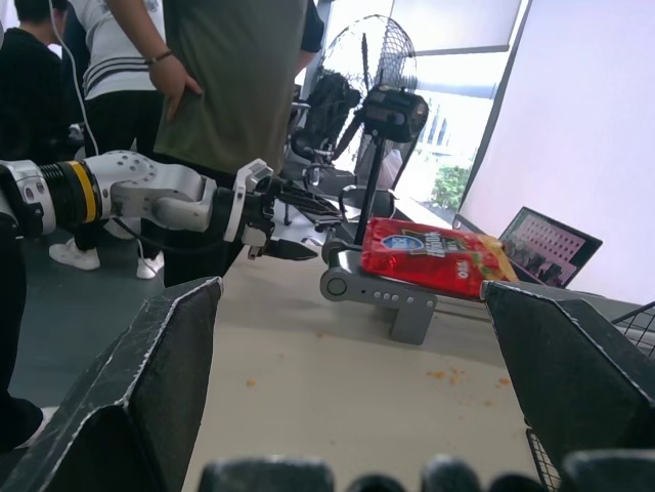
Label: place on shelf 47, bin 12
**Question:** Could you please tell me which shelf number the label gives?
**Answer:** Shelf 47

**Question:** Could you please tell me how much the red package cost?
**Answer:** I can't tell from the photo.

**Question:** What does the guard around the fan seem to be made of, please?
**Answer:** It seems to be made of thin metal wire.

**Question:** Is the spot at pixel 195,148 out past 200 centimetres from the camera? Return a boolean.
**Answer:** false

**Question:** What distance is there between the point located at 542,241 and the bag located at 436,256? Roughly is fine. Write numbers in words.
**Answer:** sixty-four centimetres

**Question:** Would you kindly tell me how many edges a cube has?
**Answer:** Twelve edges

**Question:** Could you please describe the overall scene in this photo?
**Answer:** A robot arm reaches in from the left over a pale tabletop, where a red package rests on a grey device. Several people stand in the background on the left, and a fan stands near a bright window. Two dark gripper jaws frame the view in the foreground.

**Question:** Depth of the point located at 542,241 minus depth of the bag located at 436,256? Roughly is fine. Write numbers in words.
**Answer:** fifty centimetres

**Question:** What's the depth of the spot at pixel 451,231 in this frame? Roughly is fine. Write numbers in words.
**Answer:** fifty-seven centimetres

